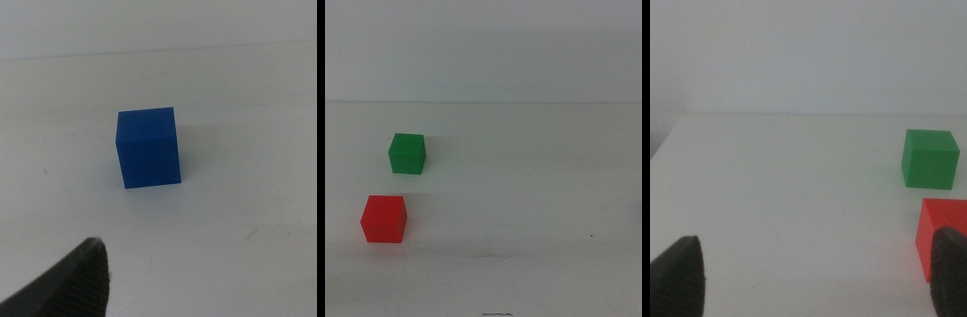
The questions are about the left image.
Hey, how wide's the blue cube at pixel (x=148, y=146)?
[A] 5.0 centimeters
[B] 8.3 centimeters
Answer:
[A] 5.0 centimeters
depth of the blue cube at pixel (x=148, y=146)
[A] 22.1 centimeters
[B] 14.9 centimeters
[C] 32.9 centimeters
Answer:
[C] 32.9 centimeters
